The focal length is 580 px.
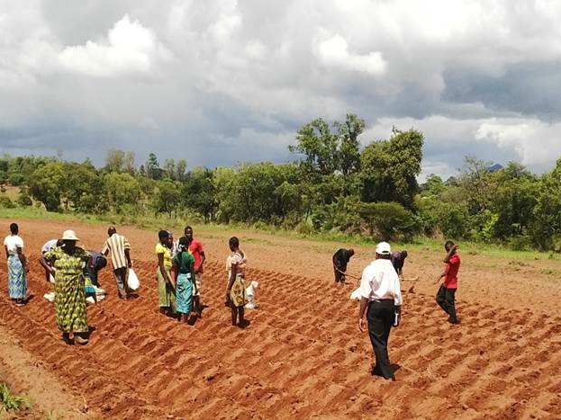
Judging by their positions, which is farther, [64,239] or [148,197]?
[148,197]

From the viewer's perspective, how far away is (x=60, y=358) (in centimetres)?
724

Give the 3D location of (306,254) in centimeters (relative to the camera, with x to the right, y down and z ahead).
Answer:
(100, 171, 2191)

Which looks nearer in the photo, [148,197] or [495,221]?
[495,221]

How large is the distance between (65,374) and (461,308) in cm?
683

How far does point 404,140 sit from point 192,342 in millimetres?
25092

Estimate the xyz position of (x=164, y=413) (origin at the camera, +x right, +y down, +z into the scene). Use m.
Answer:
(-1.09, 1.91, 5.50)

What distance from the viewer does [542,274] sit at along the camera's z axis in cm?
1738

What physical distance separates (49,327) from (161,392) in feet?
11.4

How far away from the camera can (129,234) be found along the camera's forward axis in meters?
28.1

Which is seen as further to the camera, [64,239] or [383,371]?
[64,239]

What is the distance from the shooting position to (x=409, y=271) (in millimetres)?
17347

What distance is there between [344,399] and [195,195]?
131 feet

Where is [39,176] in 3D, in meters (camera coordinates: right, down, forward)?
(-19.87, -2.75, 48.74)

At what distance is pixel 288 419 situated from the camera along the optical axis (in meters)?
5.20

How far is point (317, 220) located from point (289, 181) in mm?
5680

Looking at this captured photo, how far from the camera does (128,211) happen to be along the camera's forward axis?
4052 centimetres

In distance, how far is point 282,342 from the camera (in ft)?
24.6

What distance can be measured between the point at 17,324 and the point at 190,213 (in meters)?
34.5

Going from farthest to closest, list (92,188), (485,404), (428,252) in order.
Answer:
1. (92,188)
2. (428,252)
3. (485,404)

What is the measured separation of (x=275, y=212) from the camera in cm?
4050

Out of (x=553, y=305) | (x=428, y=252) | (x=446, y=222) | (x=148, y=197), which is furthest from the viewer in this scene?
(x=148, y=197)

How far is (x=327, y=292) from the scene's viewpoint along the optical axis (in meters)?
11.8
